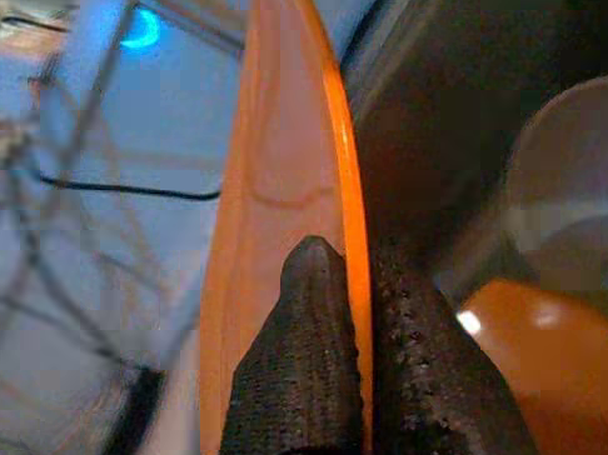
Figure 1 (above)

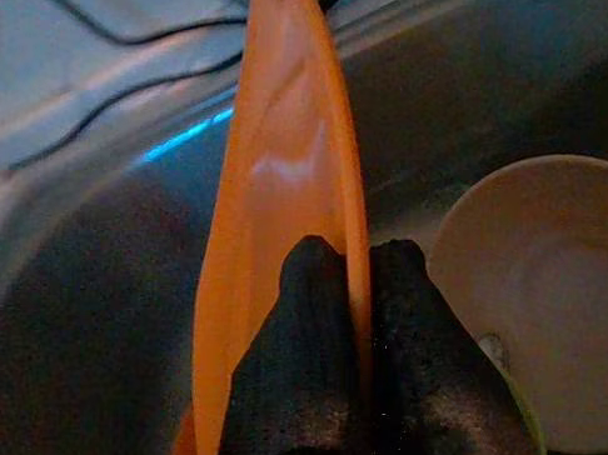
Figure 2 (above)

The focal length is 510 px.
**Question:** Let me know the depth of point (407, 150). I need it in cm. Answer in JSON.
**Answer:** {"value_cm": 39.9}

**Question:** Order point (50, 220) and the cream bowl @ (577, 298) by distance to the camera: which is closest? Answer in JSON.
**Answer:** {"value": "cream bowl @ (577, 298)"}

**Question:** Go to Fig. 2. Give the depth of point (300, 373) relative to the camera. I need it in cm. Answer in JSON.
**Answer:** {"value_cm": 6.3}

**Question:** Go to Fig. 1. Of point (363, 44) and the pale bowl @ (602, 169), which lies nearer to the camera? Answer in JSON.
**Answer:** {"value": "pale bowl @ (602, 169)"}

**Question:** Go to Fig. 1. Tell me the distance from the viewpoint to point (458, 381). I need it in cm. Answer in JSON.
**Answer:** {"value_cm": 6.2}

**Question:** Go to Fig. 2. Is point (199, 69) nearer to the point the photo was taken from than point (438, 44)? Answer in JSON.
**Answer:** {"value": false}

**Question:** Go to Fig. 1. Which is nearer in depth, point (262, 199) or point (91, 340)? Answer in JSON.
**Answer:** {"value": "point (262, 199)"}

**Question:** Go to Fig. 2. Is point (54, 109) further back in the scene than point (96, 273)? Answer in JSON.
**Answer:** {"value": true}

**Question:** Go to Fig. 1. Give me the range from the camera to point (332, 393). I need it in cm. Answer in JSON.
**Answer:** {"value_cm": 6.2}

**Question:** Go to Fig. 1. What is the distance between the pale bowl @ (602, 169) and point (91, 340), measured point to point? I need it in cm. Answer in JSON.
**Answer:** {"value_cm": 55.7}

